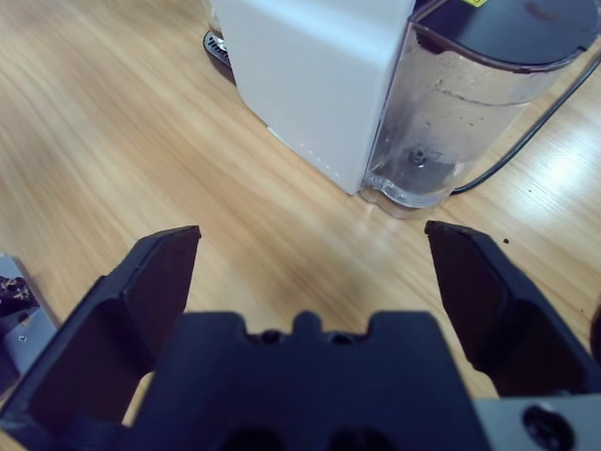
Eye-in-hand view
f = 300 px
The machine at pixel <308, 68> — depth? A rough figure will do. Reply in plain English.
Estimated at 213 mm.

Camera distance of point <361, 200>? A rough figure will do. Reply in plain English.
296 mm.

Compute the depth of point <348, 245> in camera coordinates. A rough figure will do. Reply in plain English.
That's 277 mm.

Report the point-to-point distance between the machine at pixel <308, 68> and point <173, 23>. A rough figure will do. Reply in plain English.
Looks like 311 mm.

Which is nearer to us in this shot, point <424, 56> or point <324, 263>? Reply in plain English.
Looks like point <424, 56>.

Depth difference? point <173, 23> vs. point <461, 115>. A rough figure will do. Reply in plain English.
About 250 mm further away.

Give the depth of point <128, 80> relative to the camera. A rough figure will do. Reply in plain English.
Close to 373 mm.

